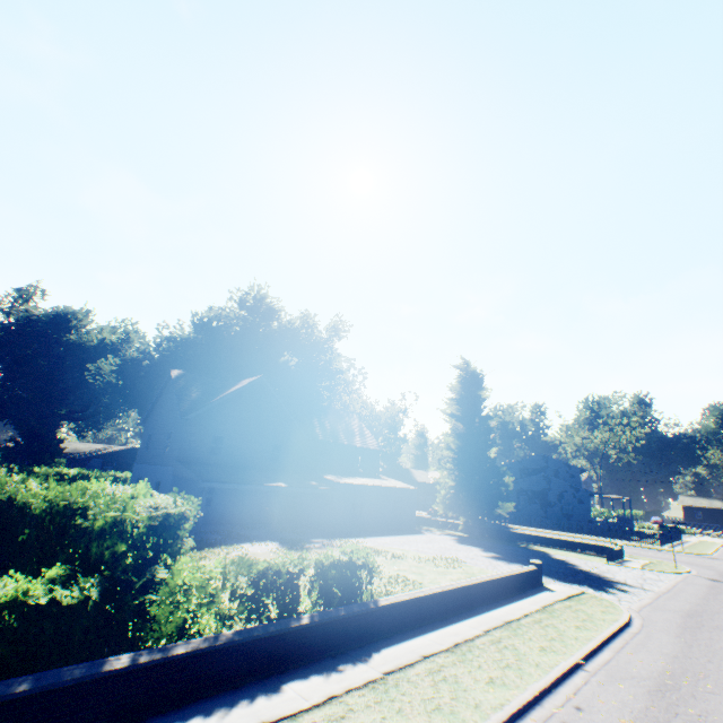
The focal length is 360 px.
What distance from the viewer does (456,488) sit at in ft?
100

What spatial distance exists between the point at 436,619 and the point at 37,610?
9254 mm

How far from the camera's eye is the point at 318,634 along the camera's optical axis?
7.71 metres

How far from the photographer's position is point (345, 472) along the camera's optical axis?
109 feet

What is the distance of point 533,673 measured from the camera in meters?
7.63

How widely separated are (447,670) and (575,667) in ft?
10.8

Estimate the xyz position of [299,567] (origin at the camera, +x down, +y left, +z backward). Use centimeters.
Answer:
(487, 146, -855)

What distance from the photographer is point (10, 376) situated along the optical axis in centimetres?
5331

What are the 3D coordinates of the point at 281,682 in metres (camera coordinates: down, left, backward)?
(5.80, 1.44, -6.52)

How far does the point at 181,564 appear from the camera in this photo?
7.38 metres

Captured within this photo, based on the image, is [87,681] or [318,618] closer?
[87,681]

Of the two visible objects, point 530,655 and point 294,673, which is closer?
point 294,673

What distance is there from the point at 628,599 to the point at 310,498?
20777mm

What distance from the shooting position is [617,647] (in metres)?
9.69

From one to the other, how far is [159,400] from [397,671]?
100.0 feet

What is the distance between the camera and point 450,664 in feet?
25.3

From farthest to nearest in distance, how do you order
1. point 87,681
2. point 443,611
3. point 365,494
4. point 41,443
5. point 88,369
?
point 41,443
point 88,369
point 365,494
point 443,611
point 87,681

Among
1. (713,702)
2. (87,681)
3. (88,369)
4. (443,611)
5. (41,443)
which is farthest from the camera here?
(41,443)

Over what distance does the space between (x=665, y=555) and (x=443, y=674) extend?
32764mm

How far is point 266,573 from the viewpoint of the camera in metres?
7.76

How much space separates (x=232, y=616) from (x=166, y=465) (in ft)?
70.2

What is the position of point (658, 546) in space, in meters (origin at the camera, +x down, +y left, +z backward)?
(17.50, -28.10, -34.25)
